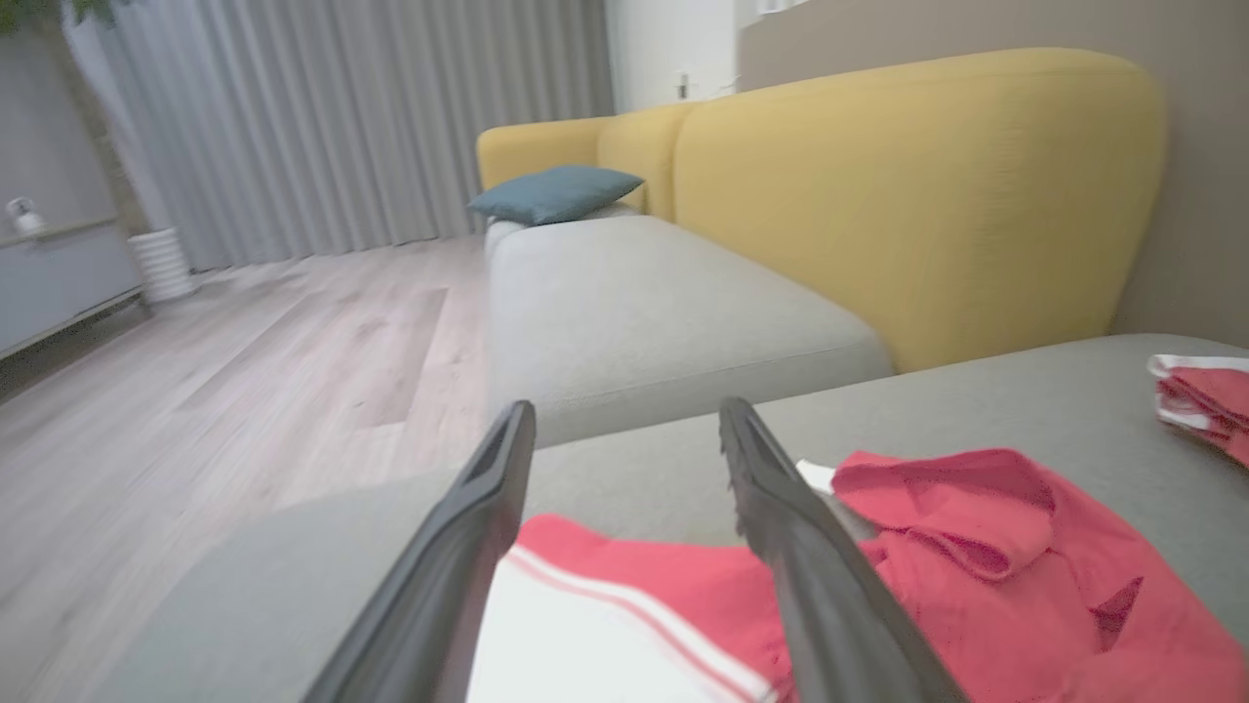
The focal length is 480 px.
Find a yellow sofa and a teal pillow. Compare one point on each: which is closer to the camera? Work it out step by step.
Yellow sofa: at (928, 195), depth ≈ 60.7 cm
Teal pillow: at (556, 191), depth ≈ 158.2 cm
Depths: 60.7 < 158.2
Answer: yellow sofa
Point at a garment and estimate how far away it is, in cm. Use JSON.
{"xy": [976, 565], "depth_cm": 21.9}
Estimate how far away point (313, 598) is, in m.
0.298
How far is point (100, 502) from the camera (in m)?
0.983
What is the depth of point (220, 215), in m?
3.043
